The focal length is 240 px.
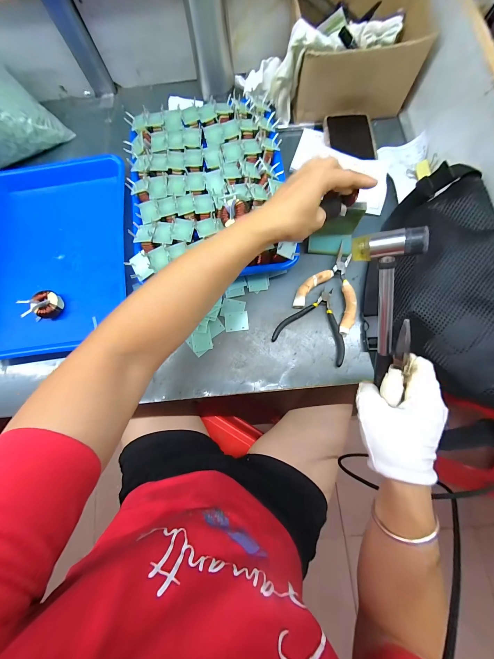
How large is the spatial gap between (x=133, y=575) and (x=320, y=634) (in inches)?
7.19

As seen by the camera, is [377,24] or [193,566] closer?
[193,566]

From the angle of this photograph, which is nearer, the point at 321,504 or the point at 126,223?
the point at 126,223

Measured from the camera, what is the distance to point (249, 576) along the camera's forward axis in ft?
0.728

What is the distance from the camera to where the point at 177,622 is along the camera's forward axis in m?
0.167

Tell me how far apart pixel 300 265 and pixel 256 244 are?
0.142m

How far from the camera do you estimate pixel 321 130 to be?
0.420 metres

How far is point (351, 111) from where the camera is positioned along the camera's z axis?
416mm

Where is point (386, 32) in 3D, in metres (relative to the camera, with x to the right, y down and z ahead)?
(0.224, -0.478, 0.378)

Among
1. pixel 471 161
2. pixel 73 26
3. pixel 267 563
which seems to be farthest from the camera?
pixel 73 26

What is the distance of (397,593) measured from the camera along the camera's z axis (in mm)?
236

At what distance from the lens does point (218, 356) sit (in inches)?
13.76

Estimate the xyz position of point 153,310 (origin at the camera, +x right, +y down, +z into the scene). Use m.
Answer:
(-0.082, -0.017, 0.208)

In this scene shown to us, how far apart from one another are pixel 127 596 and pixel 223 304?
0.301 meters

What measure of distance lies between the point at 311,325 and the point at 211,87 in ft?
1.570

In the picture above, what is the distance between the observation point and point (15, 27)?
1.227ft

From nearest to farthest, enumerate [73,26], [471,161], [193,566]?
[193,566] → [471,161] → [73,26]

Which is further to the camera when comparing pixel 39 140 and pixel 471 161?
pixel 39 140

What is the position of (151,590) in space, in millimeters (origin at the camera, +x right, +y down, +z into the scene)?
(-70, 193, 174)

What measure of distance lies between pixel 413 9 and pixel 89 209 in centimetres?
62.0

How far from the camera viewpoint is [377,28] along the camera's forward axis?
37.8 cm

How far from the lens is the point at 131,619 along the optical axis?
0.150 meters

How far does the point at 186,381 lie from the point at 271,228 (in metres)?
0.236
